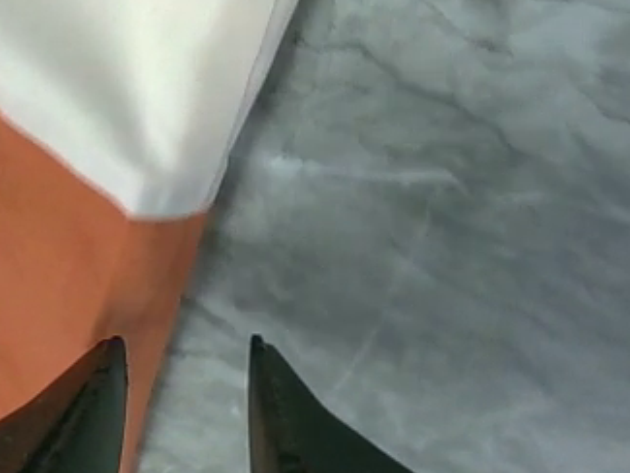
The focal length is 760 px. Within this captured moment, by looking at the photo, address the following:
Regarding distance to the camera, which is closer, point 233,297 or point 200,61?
point 200,61

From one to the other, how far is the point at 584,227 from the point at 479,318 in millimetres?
28

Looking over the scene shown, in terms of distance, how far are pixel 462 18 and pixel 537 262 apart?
0.154 ft

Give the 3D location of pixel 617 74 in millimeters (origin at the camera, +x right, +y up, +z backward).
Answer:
(42, 23, -116)

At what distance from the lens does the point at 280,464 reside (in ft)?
0.300

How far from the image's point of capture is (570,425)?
0.536 ft

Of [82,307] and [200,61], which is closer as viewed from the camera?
[200,61]

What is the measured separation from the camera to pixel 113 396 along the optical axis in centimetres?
13.4

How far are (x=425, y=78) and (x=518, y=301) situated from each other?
0.157ft

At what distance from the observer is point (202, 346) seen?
0.175 m

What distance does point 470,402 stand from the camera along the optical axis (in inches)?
6.53

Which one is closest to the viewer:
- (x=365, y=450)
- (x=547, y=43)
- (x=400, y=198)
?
(x=365, y=450)

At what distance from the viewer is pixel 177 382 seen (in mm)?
186

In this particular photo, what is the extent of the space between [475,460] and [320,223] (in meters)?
0.072

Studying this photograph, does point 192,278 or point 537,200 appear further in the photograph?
point 192,278

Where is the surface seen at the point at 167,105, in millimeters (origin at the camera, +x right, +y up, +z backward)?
(-25, 22, -126)

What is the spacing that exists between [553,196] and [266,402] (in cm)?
5.7

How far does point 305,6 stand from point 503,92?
33mm

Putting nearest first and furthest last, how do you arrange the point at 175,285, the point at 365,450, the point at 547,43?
the point at 365,450, the point at 547,43, the point at 175,285

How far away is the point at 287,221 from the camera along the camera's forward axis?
0.478 ft

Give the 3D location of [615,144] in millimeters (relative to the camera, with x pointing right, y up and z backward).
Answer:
(45, 14, -122)

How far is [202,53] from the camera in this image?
119 mm

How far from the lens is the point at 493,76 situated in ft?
0.392
